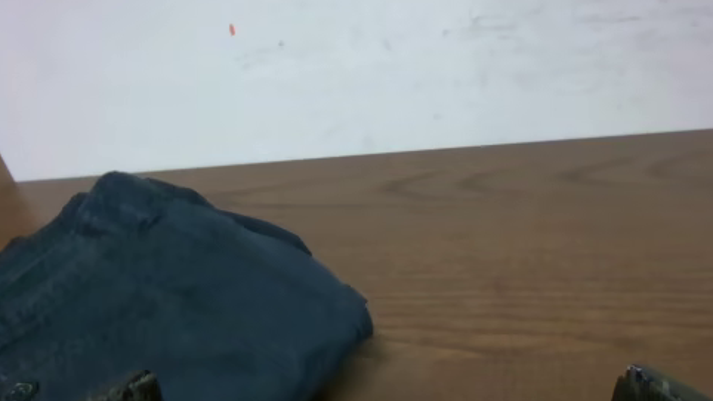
Input: How far is the surface at (401, 199) from where the picture was taken? Report lengths in meters.
Output: The surface at (401, 199) sits about 0.503 m away.
Input: If you measured straight from the surface at (290, 382) to the surface at (401, 199) with a ruler, what would you get? Report lengths in meters.
Output: I get 0.300 m.
Input: What's the range from the camera to the surface at (126, 163)? Report lengths in meters.
Output: Roughly 0.652 m.
Input: How much further away from here is the surface at (293, 224) than the surface at (302, 391)? Report lengths in meters.
Output: I'd say 0.255 m.
Input: For this image, determine the depth of the surface at (437, 76). Report lengths in meters.
Output: About 0.561 m from the camera.
Input: Distance between the surface at (437, 76) and the surface at (366, 361) please
Report lengths in meters.
Output: Looks like 0.362 m.
